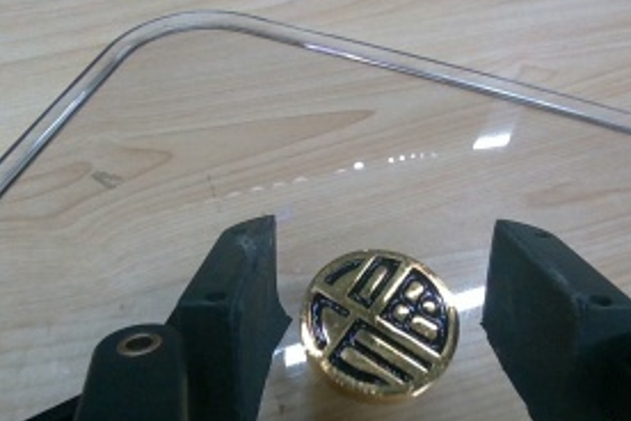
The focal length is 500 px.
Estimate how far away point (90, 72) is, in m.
0.184
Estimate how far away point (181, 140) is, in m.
0.169
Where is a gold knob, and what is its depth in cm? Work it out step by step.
Location: (380, 319)
Edge pixels: (302, 324), (458, 324)
Apparent span = 458 - 302 = 156 px
True span ≈ 3.2 cm
Depth = focal length * true span / apparent span = 500 * 3.2 / 156 = 10.3 cm
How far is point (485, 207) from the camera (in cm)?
16.2
